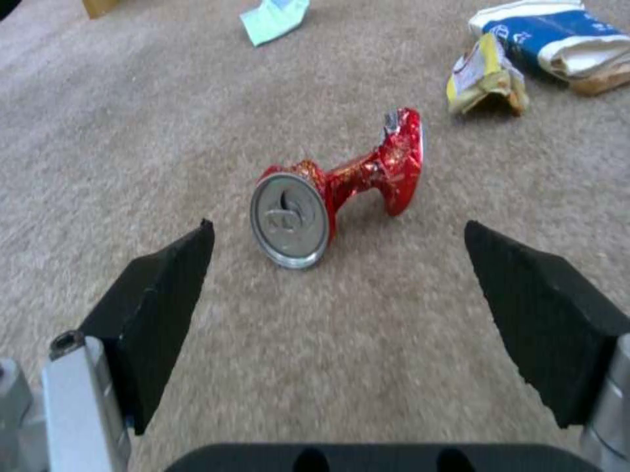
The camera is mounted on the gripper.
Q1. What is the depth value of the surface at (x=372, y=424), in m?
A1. Along the camera's viewing axis, the surface at (x=372, y=424) is 0.164 m out.

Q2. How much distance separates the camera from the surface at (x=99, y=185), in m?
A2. By my estimate, the surface at (x=99, y=185) is 0.326 m from the camera.

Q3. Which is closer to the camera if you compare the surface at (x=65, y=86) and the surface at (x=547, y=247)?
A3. Of the surface at (x=65, y=86) and the surface at (x=547, y=247), the camera is closer to the surface at (x=547, y=247).

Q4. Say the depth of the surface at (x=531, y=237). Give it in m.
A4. The distance from the camera to the surface at (x=531, y=237) comes out to 0.217 m.

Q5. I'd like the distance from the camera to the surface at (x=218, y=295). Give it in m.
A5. The range from the camera to the surface at (x=218, y=295) is 0.223 m.

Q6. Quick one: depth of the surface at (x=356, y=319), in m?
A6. The surface at (x=356, y=319) has a depth from the camera of 0.199 m.

